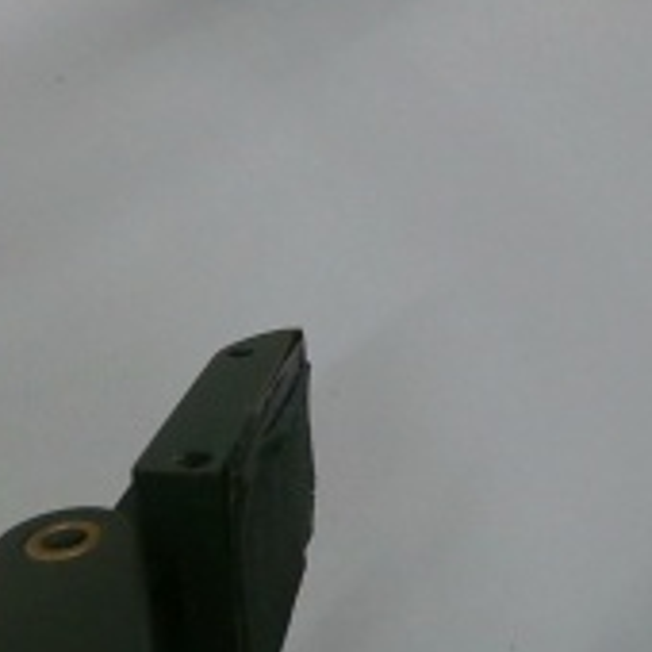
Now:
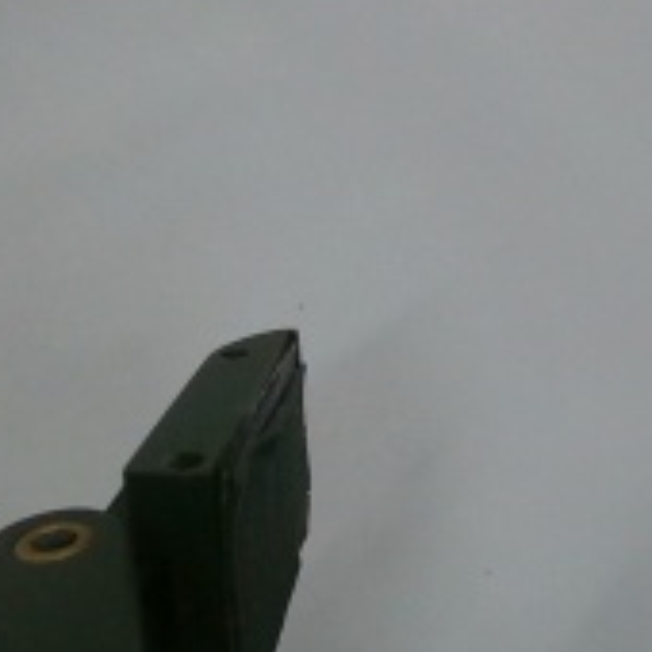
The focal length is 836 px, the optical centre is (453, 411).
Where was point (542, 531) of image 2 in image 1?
[551, 546]
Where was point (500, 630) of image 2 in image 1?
[507, 645]
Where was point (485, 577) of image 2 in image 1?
[493, 592]
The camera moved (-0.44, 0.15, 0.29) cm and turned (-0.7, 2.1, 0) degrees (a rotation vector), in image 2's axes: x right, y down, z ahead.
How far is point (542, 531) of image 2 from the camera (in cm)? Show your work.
Same point in image 1: (551, 546)
Lens distortion: small
With the camera's turn undone = (551, 546) rotated by (0.7, -2.1, 0) degrees = (520, 535)
Parallax in x = 520 - 542 = -22 px
Pixels from centre = 520 - 453 = 67 px
Depth = (focal length * move right - pixels from centre * move ahead) / parallax = (836 * (-0.44) - 67 * 0.29) / (-22) = (-367.84 - 19.43) / (-22) = -387.27 / (-22) = 17.6 cm
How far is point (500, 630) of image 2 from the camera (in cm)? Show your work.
Same point in image 1: (507, 645)
Lens distortion: small
With the camera's turn undone = (507, 645) rotated by (0.7, -2.1, 0) degrees = (476, 634)
Parallax in x = 476 - 500 = -24 px
Pixels from centre = 476 - 453 = 23 px
Depth = (focal length * move right - pixels from centre * move ahead) / parallax = (836 * (-0.44) - 23 * 0.29) / (-24) = (-367.84 - 6.67) / (-24) = -374.51 / (-24) = 15.6 cm
